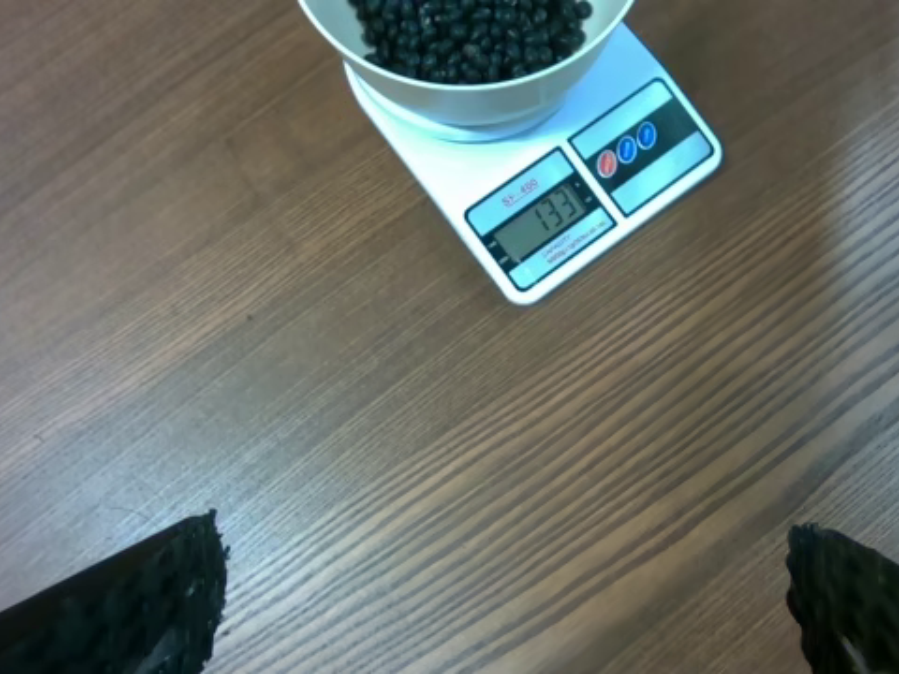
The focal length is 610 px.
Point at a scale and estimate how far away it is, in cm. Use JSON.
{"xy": [549, 186], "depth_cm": 33.5}
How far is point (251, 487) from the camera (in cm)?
32.8
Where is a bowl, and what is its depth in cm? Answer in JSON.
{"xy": [495, 103], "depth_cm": 27.3}
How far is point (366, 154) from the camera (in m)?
0.360
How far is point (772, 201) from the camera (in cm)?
35.7
